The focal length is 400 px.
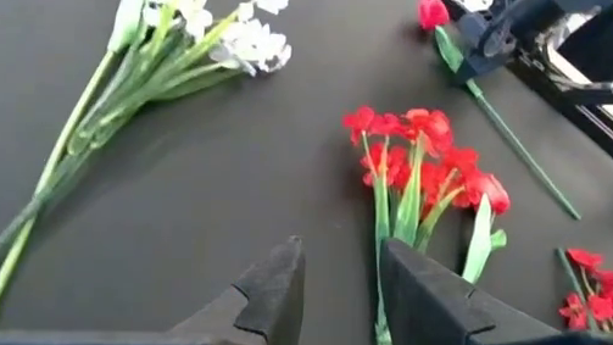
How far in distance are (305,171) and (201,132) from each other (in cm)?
8.5

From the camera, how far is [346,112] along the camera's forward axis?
374 mm

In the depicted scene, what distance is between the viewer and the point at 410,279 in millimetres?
79

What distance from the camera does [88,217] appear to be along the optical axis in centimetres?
23.1

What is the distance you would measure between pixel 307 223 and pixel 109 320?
0.466 feet

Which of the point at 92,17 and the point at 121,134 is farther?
the point at 92,17

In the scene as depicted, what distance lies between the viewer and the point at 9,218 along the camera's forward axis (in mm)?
214

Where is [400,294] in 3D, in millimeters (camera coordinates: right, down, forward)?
(21, 27, 86)

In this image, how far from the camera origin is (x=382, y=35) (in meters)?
0.47

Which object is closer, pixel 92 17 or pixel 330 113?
pixel 92 17

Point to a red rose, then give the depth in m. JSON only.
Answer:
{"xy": [432, 10], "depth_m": 0.506}

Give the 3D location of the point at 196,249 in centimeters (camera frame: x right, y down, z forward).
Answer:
(-6.9, 4.9, 24.9)

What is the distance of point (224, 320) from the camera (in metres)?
0.06

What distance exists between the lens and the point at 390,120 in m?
0.31

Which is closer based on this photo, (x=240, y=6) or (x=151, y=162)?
(x=151, y=162)

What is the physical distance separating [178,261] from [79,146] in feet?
0.30

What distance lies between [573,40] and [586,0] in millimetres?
81

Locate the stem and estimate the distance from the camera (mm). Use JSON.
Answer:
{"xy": [522, 149], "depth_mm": 471}

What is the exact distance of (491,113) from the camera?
0.48 metres
